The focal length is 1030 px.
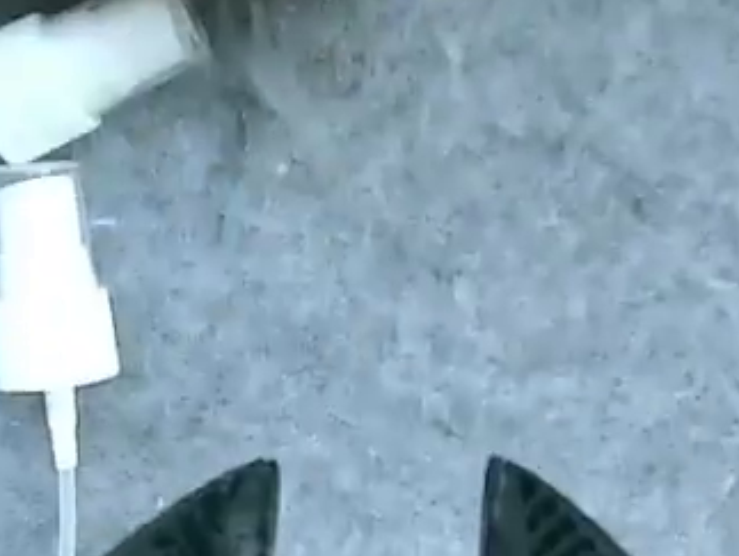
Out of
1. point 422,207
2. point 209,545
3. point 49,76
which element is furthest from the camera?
point 422,207

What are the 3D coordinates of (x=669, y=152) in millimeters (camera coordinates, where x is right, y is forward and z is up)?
(59, 203, 25)

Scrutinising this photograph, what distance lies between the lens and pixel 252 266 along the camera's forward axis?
205mm

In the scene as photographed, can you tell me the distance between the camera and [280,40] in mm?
198

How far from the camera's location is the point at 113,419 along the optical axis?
0.209 m

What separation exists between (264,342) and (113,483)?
0.043m

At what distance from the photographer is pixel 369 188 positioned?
20.2cm

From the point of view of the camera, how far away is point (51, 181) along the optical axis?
189 millimetres

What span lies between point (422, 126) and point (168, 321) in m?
0.063

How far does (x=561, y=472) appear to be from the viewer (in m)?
0.214

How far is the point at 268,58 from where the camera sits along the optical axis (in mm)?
198

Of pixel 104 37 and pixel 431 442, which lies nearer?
pixel 104 37

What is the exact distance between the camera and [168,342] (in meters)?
0.207

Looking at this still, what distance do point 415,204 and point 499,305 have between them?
0.027 m

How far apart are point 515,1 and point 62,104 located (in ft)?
0.281

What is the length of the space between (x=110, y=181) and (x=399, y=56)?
2.39 inches

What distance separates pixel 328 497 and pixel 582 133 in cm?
9.0

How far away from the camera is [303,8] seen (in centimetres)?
19.7

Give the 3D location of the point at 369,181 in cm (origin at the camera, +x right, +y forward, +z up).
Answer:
(0.0, 20.2, 1.9)

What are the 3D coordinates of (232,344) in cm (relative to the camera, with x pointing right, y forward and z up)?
(-2.8, 20.7, -1.3)

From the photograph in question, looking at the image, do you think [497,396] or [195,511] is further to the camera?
[497,396]

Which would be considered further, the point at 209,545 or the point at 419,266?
the point at 419,266

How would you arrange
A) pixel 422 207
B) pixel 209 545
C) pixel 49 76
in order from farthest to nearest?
pixel 422 207 > pixel 49 76 > pixel 209 545
